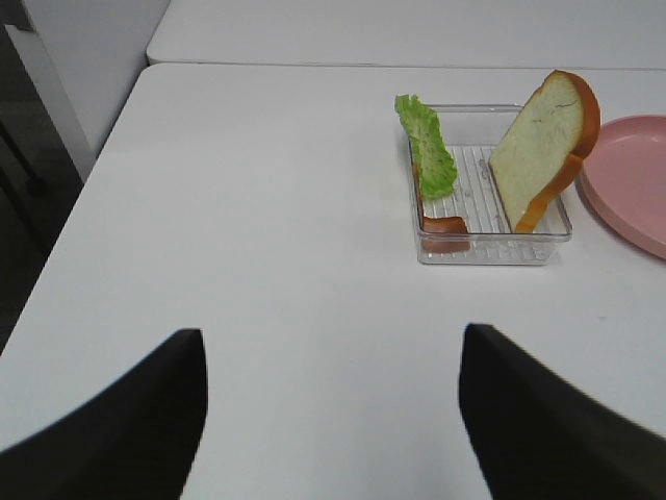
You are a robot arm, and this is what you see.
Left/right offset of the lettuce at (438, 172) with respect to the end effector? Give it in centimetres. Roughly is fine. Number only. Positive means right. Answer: +12
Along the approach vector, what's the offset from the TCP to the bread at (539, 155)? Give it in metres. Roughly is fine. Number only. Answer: 0.36
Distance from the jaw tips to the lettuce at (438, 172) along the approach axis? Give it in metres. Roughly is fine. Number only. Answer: 0.43
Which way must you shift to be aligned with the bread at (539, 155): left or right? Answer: right
